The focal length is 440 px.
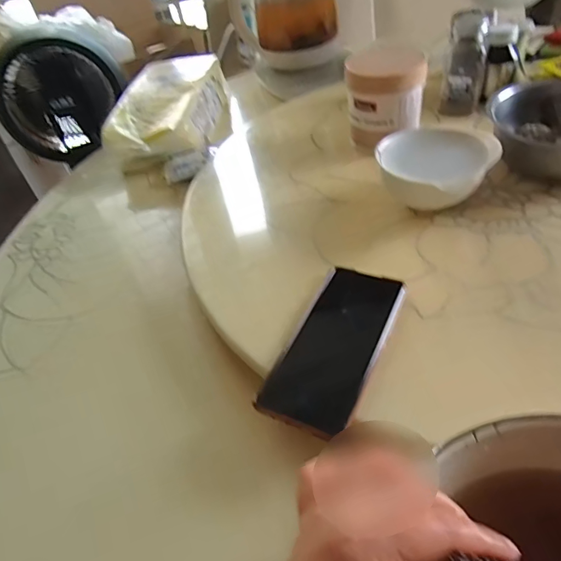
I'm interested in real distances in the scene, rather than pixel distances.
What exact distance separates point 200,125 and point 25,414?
1.519ft

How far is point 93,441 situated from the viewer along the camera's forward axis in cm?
40.5

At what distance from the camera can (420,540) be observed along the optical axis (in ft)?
0.590

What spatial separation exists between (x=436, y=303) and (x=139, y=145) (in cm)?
48.4

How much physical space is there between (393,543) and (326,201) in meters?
0.388

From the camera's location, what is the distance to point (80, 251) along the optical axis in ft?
1.888

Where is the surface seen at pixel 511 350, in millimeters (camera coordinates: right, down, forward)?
(187, 56, 354)

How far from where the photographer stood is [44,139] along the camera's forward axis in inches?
35.44

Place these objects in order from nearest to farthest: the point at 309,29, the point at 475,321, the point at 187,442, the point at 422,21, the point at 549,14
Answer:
the point at 475,321, the point at 187,442, the point at 309,29, the point at 422,21, the point at 549,14

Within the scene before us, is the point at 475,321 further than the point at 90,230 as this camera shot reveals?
No

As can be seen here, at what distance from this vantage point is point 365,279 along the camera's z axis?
40.1 centimetres

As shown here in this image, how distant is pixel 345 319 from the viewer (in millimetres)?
378

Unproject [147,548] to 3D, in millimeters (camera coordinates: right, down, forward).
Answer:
(-107, 216, 353)

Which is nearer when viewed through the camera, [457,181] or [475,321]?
[475,321]

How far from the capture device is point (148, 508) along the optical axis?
373 millimetres

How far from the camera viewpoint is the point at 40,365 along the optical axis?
0.450 metres

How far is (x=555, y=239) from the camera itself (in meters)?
0.416

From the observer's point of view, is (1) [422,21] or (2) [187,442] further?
(1) [422,21]

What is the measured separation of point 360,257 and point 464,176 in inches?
5.05

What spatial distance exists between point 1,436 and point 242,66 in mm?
970

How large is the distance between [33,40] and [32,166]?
0.606 metres

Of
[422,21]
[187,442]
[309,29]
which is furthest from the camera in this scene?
[422,21]

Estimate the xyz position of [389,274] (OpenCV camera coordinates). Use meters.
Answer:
(0.104, -0.005, 0.417)
